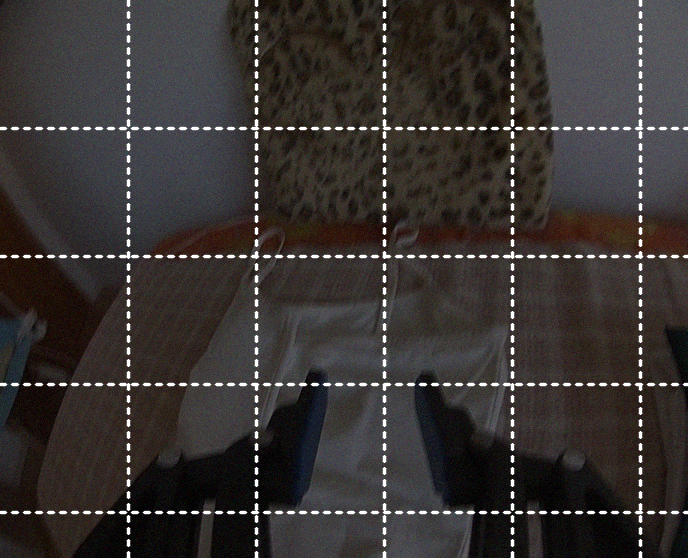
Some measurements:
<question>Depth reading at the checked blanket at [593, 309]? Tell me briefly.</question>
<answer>Roughly 21.2 centimeters from the viewpoint.</answer>
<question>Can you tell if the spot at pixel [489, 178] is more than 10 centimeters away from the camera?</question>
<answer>Yes</answer>
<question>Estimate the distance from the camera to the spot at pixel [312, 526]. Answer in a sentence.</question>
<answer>The depth is 17.3 centimeters.</answer>
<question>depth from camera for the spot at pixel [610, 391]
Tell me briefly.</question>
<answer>Somewhere near 16.6 centimeters.</answer>
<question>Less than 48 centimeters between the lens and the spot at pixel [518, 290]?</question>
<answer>Yes</answer>
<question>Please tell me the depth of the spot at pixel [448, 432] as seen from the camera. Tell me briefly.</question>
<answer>7.5 centimeters from the camera.</answer>
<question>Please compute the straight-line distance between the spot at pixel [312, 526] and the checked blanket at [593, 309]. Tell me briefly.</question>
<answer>Just about 29.0 centimeters.</answer>
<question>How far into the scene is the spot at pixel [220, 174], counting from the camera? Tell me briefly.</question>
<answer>54.2 centimeters or so.</answer>
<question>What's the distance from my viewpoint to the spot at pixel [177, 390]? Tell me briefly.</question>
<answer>30.0 centimeters, roughly.</answer>
